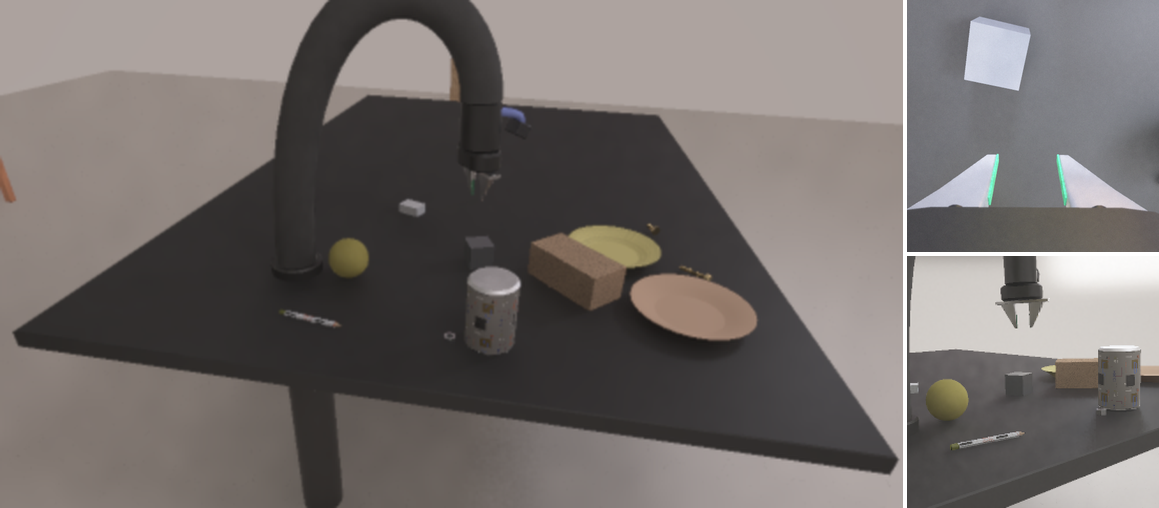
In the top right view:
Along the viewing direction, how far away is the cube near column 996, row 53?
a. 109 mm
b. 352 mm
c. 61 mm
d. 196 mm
d
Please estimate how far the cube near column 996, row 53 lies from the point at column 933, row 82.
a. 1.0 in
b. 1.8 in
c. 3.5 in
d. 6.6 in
c
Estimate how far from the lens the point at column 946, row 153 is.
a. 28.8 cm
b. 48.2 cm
a
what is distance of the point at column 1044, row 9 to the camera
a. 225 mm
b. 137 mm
a
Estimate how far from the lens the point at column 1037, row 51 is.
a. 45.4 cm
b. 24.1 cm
b
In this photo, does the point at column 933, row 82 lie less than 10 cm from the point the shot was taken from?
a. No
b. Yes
a
